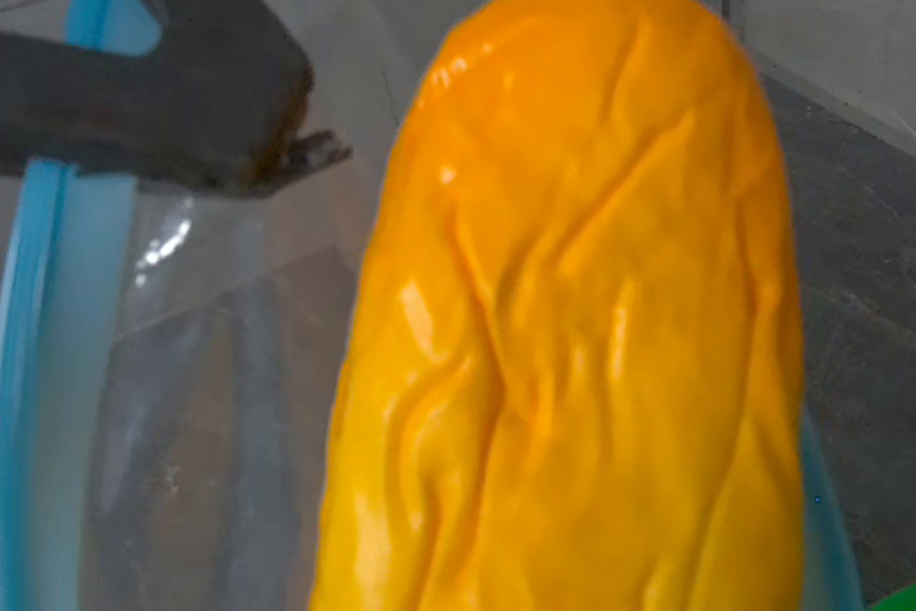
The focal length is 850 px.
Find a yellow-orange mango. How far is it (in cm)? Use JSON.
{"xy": [559, 486], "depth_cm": 7.0}
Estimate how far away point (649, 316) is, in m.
0.07
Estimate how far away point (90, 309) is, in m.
0.09
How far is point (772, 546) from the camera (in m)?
0.07
